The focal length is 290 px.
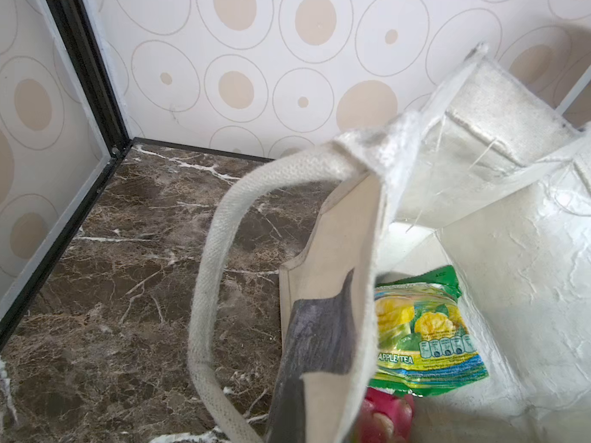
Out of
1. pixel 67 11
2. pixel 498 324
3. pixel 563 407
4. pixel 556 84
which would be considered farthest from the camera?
pixel 556 84

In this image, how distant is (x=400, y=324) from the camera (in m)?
0.241

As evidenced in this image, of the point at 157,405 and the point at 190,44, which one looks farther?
the point at 190,44

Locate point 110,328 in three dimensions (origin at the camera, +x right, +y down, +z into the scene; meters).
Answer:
(-0.202, 0.110, 0.321)

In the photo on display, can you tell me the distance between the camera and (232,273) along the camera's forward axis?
0.382 metres

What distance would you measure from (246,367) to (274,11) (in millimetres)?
431

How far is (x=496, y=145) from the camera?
16.4cm

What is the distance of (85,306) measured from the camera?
332 mm

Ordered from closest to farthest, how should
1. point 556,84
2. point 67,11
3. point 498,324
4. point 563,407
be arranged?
point 563,407 < point 498,324 < point 67,11 < point 556,84

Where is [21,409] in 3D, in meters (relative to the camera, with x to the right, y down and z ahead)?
(-0.250, 0.161, 0.268)

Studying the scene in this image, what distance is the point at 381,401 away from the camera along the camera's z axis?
0.219 m

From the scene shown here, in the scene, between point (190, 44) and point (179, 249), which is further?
point (190, 44)

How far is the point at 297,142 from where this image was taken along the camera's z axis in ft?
1.798

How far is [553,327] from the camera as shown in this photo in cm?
22.3

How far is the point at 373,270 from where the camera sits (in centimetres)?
7.7

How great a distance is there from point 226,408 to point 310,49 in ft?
1.443

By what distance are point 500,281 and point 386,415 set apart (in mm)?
158

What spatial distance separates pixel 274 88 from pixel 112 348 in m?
0.404

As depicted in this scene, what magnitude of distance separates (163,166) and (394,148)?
0.474 meters

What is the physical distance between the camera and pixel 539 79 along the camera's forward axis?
0.450 metres

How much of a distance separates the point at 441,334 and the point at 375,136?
0.654 feet

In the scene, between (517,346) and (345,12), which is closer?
(517,346)

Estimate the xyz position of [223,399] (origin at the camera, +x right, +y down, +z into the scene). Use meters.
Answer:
(-0.053, 0.123, 0.211)
